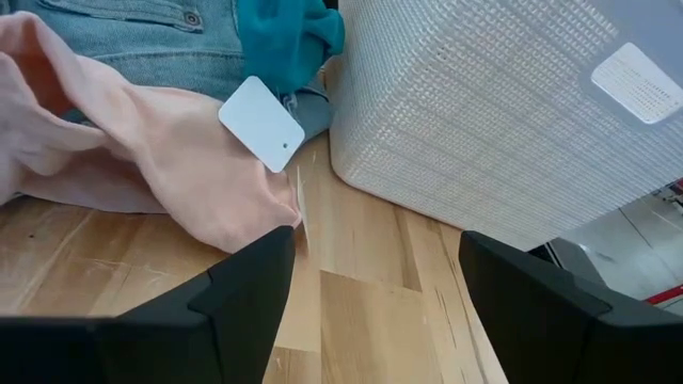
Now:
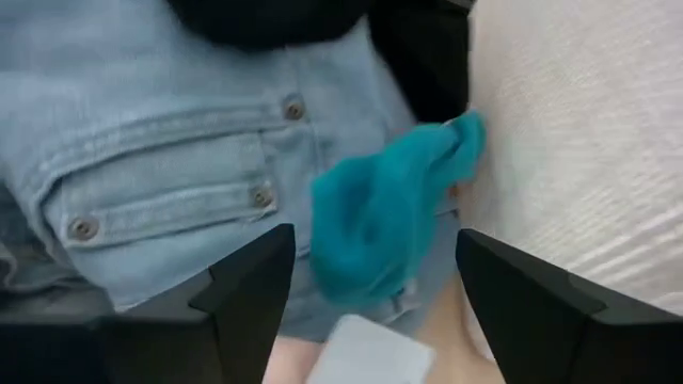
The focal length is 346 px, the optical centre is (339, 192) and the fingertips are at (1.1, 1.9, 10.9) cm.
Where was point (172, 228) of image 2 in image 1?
[124, 15]
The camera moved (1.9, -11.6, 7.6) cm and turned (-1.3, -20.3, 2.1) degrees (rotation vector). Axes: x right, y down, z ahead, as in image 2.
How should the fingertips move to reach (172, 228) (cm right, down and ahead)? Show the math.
In image 1: (124, 15)
Lens distortion: small
Corrected for the turn = (124, 15) rotated by (1.3, 20.3, -2.1) degrees = (262, 35)
Shift in y = 35 − 228 = -193 px
Pixels from centre = 35 − 192 = -157 px
Depth = (focal length × move down − pixels from centre × move ahead) ÷ shift = (346 × (-11.6) − (-157) × 7.6) ÷ (-193) = (-4013.6 − (-1193.2)) ÷ (-193) = -2820.4 ÷ (-193) = 14.6 cm
Right of the camera = (x − centre x) × depth ÷ focal length = (172 − 339) × 14.6 ÷ 346 = -7.0 cm
Down from the camera = (y − centre y) × depth ÷ focal length = (228 − 192) × 14.6 ÷ 346 = 1.5 cm
From the fingertips = (right, down, depth) − fingertips = (-7.0, 1.5, 14.6) − (1.1, 1.9, 10.9) = (-8.1, -0.4, 3.7) cm
Between the fingers? no
